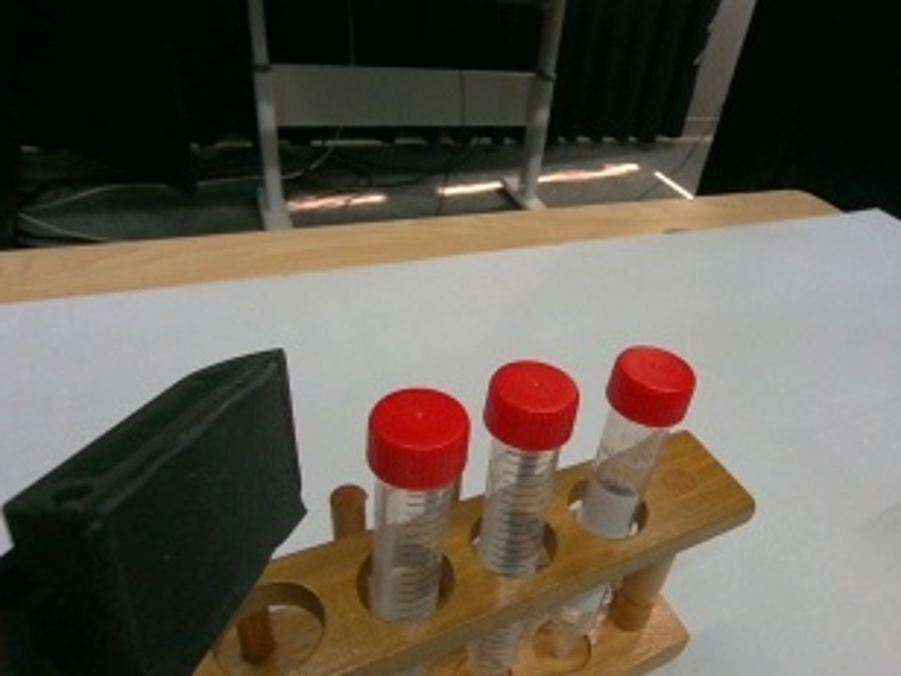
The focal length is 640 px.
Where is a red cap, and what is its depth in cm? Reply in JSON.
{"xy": [419, 419], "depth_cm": 12.9}
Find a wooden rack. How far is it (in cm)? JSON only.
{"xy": [308, 648], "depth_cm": 14.0}
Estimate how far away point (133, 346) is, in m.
0.324
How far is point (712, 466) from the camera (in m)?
0.201
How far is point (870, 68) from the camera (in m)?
1.272
